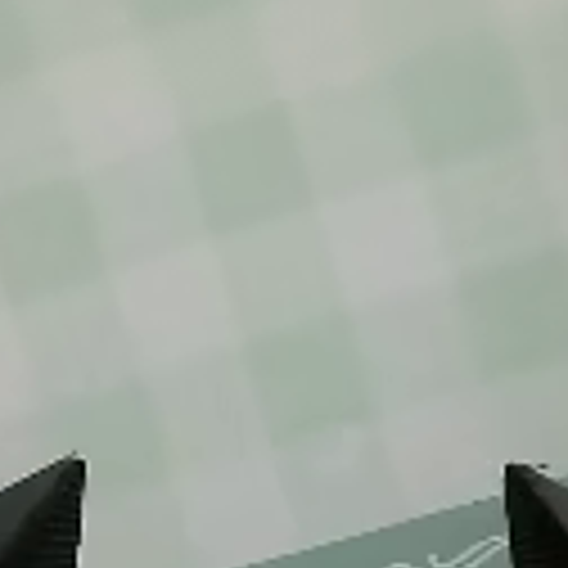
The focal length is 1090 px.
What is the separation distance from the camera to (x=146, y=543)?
1.315 ft

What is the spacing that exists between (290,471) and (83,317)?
0.10 m

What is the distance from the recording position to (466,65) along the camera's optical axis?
15.21 inches

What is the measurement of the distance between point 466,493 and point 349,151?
0.13 m

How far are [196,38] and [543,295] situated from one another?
0.15 meters

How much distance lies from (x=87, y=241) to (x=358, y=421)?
0.391 ft

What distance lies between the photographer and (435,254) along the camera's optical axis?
0.39 m

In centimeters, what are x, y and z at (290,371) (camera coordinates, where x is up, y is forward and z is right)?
(-3.2, 39.5, 0.2)

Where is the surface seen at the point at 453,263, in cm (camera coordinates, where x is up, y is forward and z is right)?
(0.7, 38.8, 6.1)

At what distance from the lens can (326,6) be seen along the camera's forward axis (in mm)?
391

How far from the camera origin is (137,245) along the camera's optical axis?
1.311 ft

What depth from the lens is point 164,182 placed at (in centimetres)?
39.8

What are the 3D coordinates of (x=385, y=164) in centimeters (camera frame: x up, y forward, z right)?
(4.3, 39.0, 3.6)

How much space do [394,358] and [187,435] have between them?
81 millimetres

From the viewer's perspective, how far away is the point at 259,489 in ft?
1.30

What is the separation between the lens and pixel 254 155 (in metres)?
0.40

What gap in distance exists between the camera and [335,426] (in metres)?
0.39

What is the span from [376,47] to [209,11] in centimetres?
6.2
